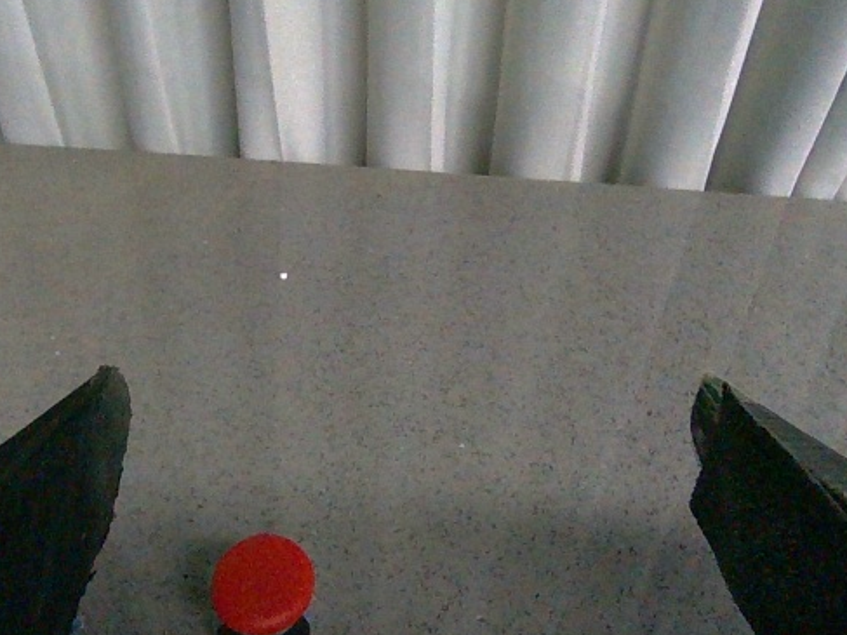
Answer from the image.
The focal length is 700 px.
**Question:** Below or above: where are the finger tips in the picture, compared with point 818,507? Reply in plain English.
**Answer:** The finger tips appear above point 818,507 in the picture.

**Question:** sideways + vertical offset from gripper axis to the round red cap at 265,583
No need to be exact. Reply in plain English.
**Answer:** To aim the arm at the round red cap at 265,583, jog it 4 cm left and 16 cm down.

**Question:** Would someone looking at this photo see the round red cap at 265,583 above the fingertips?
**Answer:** No.

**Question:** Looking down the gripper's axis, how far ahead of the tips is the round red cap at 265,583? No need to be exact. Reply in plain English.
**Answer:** Along the tool axis, the round red cap at 265,583 sits beyond the tool tip by 8 cm.

